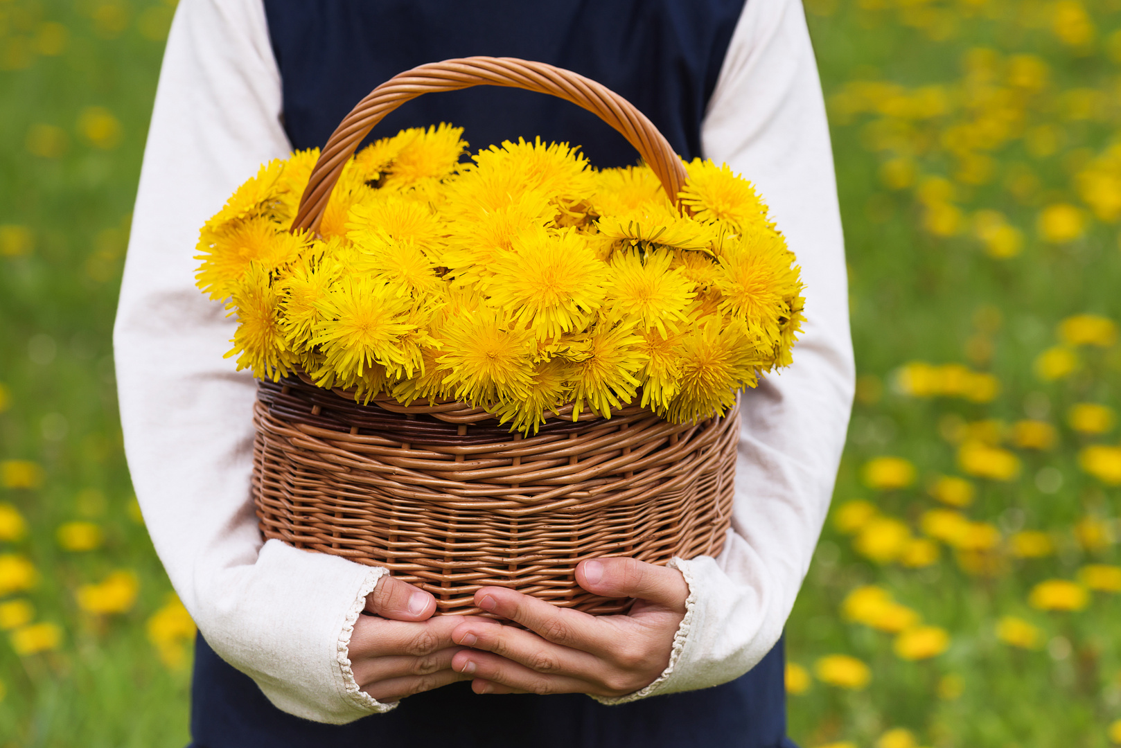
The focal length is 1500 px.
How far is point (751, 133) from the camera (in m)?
0.874
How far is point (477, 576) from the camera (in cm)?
72.8
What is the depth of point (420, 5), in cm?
87.7
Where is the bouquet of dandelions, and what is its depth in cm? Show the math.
Pixel: (506, 282)
Edges: (201, 259), (801, 300)
Size in pixels = √((801 − 201)² + (300 − 259)²) = 601 px
Real size ≈ 28.8 cm
Depth = focal length × real size ÷ size in pixels = 1500 × 28.8 ÷ 601 = 71.9 cm
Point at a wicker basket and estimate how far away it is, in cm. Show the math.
Pixel: (473, 461)
Edges: (393, 79), (536, 595)
Size in pixels = √((536 − 393)² + (595 − 79)²) = 535 px
Real size ≈ 26.2 cm
Depth = focal length × real size ÷ size in pixels = 1500 × 26.2 ÷ 535 = 73.5 cm
